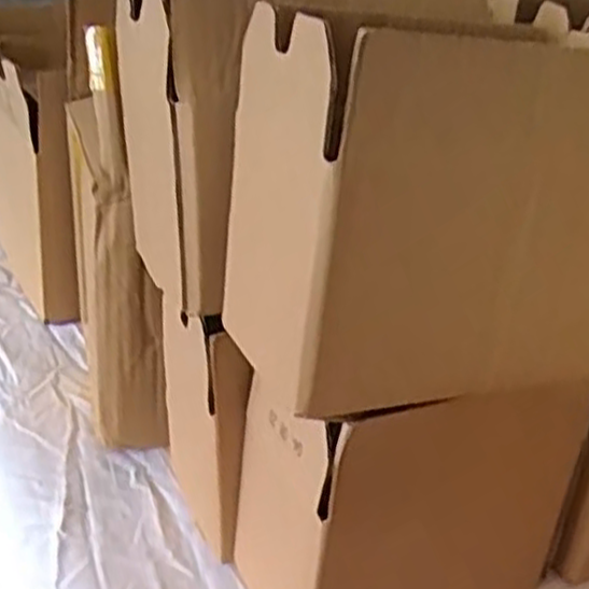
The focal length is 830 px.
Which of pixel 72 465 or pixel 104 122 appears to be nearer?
pixel 104 122

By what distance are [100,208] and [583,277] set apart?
29.6 centimetres

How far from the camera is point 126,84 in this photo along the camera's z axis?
0.457 m

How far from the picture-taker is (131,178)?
50.0cm

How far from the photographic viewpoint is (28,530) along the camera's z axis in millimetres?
549

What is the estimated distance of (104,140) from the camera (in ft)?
1.644

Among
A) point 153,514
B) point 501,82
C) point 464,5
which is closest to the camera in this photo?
point 501,82

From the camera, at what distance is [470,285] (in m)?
0.368

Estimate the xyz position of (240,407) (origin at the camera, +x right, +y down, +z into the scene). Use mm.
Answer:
(-30, 63, 464)

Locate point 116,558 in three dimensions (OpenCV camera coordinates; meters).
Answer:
(-0.111, 0.165, 0.522)

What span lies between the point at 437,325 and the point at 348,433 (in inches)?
2.46

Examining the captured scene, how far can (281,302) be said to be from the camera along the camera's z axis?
1.298 feet

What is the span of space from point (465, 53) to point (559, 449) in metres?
0.232

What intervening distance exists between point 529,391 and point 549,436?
42 millimetres

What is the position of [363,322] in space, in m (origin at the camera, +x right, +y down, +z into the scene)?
(0.029, 0.012, 0.352)

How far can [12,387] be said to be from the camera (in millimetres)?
675

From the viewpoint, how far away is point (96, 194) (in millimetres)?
518

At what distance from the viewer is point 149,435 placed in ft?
1.987

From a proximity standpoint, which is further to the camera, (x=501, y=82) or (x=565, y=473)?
(x=565, y=473)

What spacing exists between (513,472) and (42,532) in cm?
30.6

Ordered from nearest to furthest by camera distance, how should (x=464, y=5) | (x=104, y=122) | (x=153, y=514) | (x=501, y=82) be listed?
(x=501, y=82)
(x=464, y=5)
(x=104, y=122)
(x=153, y=514)

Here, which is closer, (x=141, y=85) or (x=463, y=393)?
(x=463, y=393)

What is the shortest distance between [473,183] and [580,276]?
0.267 feet
